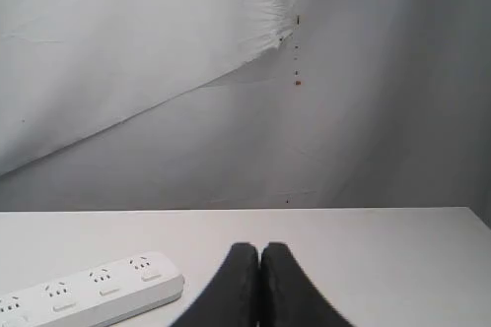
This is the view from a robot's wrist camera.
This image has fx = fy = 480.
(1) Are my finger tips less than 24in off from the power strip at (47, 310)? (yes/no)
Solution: yes
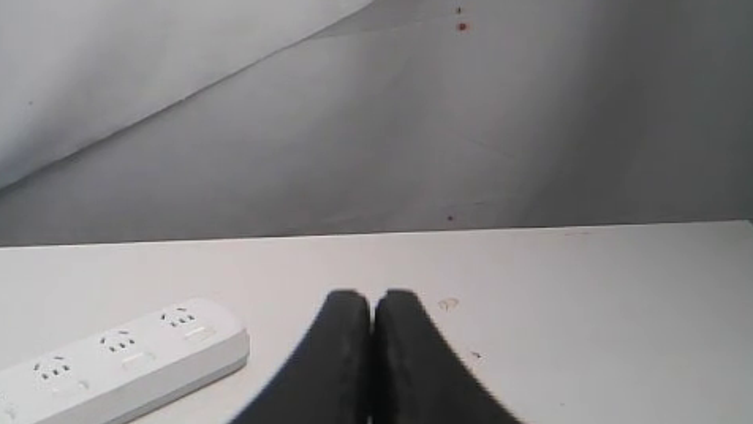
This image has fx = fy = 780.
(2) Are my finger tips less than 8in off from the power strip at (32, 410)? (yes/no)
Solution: no
